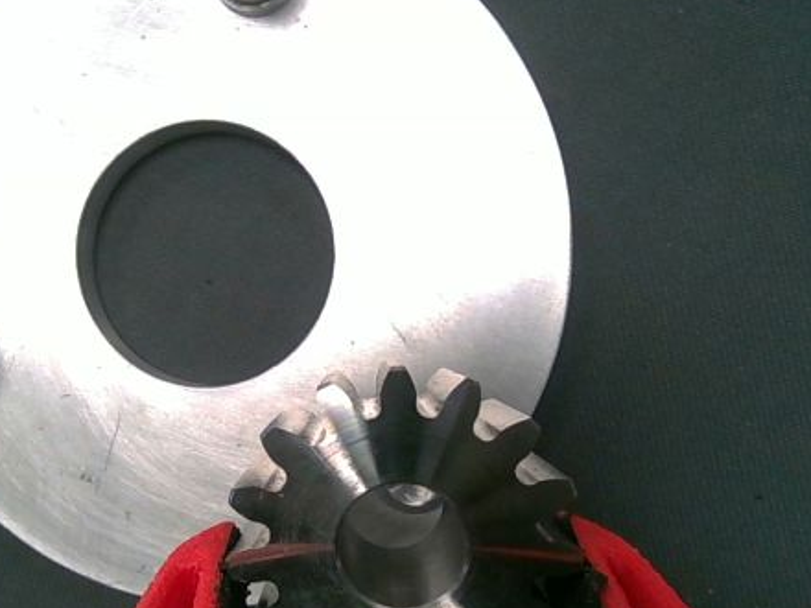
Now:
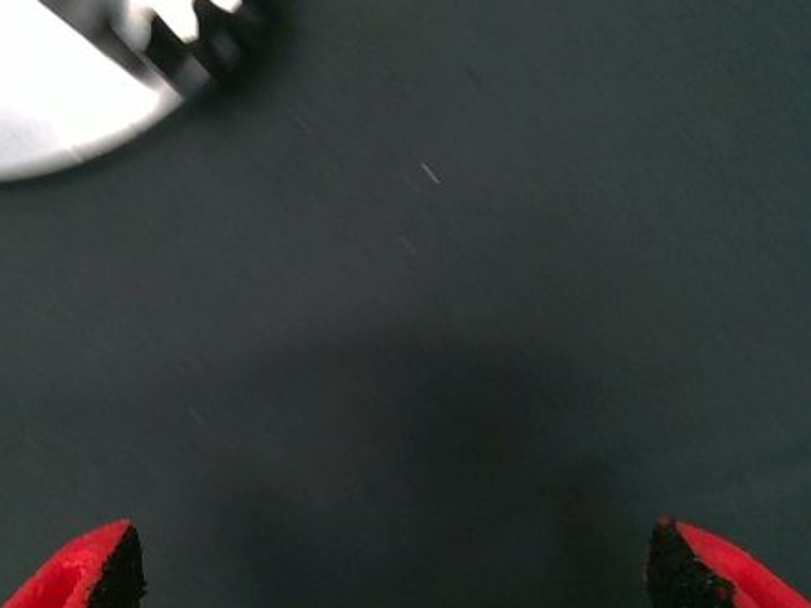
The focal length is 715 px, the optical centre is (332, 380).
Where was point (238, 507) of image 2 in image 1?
out of view
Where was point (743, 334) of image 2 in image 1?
out of view
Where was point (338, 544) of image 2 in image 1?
out of view
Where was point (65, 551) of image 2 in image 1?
on the gripper
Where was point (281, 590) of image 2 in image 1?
out of view
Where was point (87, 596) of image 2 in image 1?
on the gripper
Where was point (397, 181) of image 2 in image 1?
hidden
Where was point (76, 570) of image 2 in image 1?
on the gripper
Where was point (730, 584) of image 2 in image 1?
on the gripper
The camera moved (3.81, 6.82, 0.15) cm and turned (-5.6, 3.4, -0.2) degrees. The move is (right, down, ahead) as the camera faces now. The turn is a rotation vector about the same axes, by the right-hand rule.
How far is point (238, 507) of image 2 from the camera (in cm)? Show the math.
Same point in image 1: out of view, so can't triangulate
Estimated depth ~ 15.3 cm
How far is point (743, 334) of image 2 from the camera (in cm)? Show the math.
Same point in image 1: out of view, so can't triangulate
Estimated depth ~ 14.2 cm
